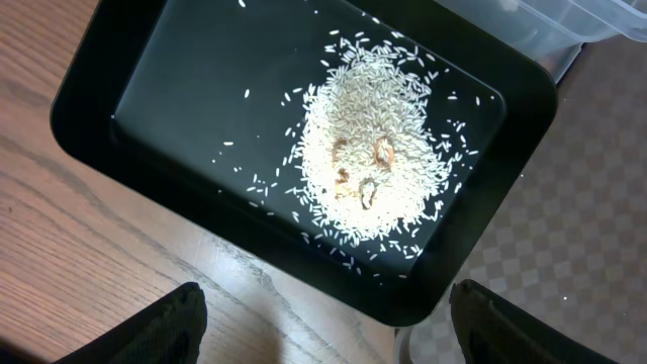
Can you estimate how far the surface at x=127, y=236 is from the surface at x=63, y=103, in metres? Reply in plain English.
Straight line: 0.105m.
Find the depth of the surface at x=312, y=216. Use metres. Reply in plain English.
0.245m.
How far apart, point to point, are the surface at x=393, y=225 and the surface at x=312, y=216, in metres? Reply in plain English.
It's about 0.061m.
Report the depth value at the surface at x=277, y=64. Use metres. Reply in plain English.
The depth is 0.232m.
